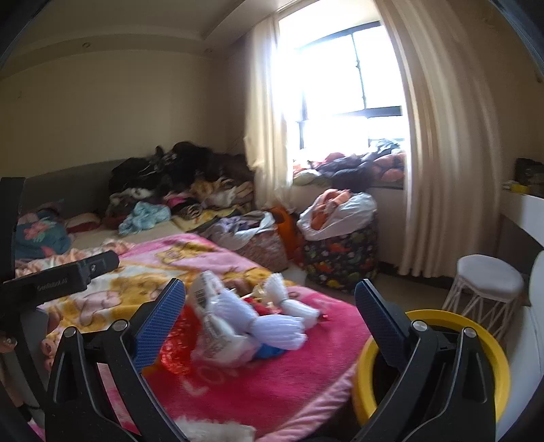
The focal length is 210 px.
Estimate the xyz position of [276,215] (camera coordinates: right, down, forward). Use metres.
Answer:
(0.044, -0.068, 1.783)

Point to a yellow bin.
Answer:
(499, 371)

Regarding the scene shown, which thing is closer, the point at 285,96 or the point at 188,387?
the point at 188,387

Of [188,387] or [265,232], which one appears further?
[265,232]

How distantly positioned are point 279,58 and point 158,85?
5.149 feet

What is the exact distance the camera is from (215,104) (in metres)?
2.51

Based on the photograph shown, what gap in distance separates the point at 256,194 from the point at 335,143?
44.43 inches

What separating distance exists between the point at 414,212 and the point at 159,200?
1.91 m

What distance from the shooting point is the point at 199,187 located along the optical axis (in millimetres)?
1728

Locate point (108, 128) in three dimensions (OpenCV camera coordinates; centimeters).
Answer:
(-190.9, -112.2, 170.3)

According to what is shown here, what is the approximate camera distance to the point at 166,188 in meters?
1.63

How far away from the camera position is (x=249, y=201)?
2.04 meters

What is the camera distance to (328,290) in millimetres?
1284

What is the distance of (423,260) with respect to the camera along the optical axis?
1.05 m

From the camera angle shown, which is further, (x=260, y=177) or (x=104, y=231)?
(x=260, y=177)

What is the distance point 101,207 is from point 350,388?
2.38 metres

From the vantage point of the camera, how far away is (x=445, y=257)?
0.96m

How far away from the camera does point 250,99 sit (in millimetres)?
1907
